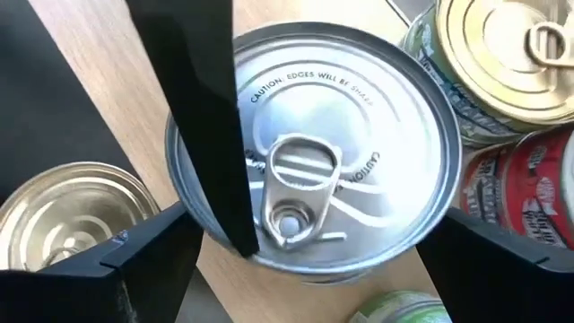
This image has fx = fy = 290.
Pixel (161, 170) appears at a camera distance of 0.154 meters.
Pixel (419, 172) sits 0.083 meters from the camera.
For pixel (374, 17) versus pixel (438, 175), closer to the camera is pixel (438, 175).
Pixel (503, 205) appears at a camera distance of 0.138 meters.
The distance separating pixel (161, 170) and pixel (419, 172) is roughly 0.126 meters.
distance from pixel (503, 205) to pixel (195, 258) is roughly 0.142 meters
From the viewpoint of this photo, pixel (263, 301) is 0.148 meters away.
